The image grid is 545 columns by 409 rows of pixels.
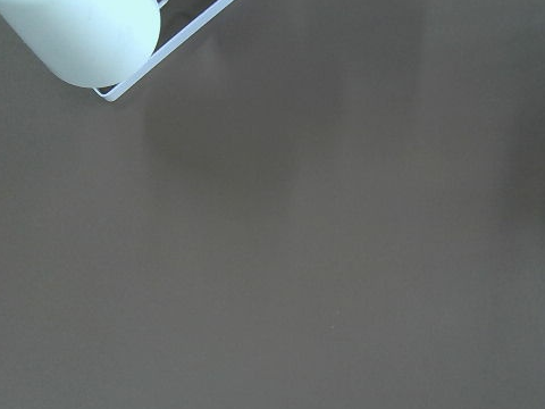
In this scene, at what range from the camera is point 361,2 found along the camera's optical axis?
1.296ft

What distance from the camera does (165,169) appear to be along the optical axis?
15.49 inches

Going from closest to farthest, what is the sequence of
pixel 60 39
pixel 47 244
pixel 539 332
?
pixel 60 39
pixel 539 332
pixel 47 244

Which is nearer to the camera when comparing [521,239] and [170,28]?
[521,239]

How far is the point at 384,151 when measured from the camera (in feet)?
1.263

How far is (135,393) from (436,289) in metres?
0.229

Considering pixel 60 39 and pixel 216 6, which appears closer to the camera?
pixel 60 39

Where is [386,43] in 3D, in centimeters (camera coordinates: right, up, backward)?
(8.5, 11.9, -39.1)

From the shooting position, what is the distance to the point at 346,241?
0.381 meters

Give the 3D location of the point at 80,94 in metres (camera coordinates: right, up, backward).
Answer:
(-0.142, 0.081, -0.401)

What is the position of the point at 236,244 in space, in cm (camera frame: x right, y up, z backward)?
(-2.6, -2.9, -38.6)

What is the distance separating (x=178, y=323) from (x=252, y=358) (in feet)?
0.194

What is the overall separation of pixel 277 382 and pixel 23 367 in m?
0.184

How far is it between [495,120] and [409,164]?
2.80 inches

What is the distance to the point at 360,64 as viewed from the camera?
0.391m

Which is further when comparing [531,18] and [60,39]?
[531,18]

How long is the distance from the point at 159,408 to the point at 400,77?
0.975 feet

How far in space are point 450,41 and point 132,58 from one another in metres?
0.231

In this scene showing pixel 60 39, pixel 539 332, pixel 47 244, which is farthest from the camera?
pixel 47 244

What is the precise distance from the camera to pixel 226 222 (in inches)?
15.26

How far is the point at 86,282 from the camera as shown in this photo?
390 millimetres

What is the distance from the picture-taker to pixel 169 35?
0.398 m

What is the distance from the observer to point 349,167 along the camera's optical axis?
0.385 metres
